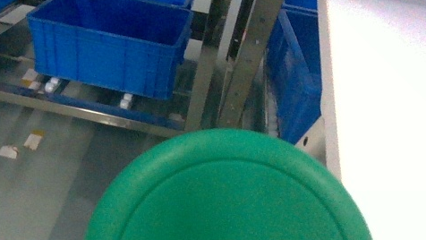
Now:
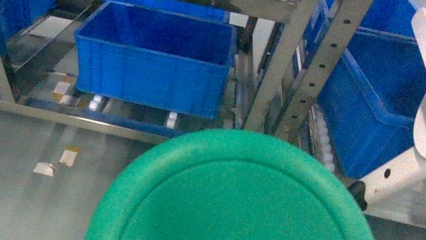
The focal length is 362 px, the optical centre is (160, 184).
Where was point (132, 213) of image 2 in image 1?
moved
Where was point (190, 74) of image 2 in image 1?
[140, 55]
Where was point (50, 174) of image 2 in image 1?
[14, 157]
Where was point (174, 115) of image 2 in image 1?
[128, 96]
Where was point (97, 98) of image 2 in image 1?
[54, 80]
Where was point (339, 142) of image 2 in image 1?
[281, 119]
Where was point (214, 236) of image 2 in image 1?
moved
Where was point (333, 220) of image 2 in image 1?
on the gripper
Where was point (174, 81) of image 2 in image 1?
[126, 63]
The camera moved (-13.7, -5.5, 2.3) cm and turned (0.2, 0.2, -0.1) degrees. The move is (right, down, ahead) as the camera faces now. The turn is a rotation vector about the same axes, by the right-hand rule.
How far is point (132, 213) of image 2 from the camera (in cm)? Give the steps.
Match in image 1: it moved, so can't triangulate
Estimated depth ≈ 7.1 cm
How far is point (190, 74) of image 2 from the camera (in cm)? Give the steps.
Match in image 1: (140, 55)
Lens distortion: small
With the camera's turn undone = (140, 55) rotated by (-0.2, -0.2, 0.1) degrees = (139, 56)
Parallax in x = 139 - 190 = -51 px
Pixels from centre = 139 - 160 = -21 px
Depth = (focal length * move right - pixels from centre * move ahead) / parallax = (362 * (-13.7) - (-21) * 2.3) / (-51) = (-4959.4 - (-48.3)) / (-51) = -4911.1 / (-51) = 96.3 cm
